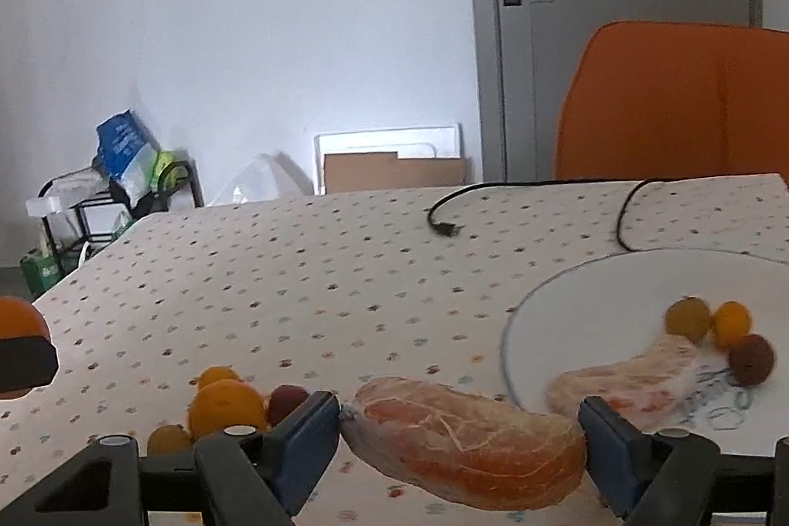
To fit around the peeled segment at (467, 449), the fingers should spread 2.4 cm.
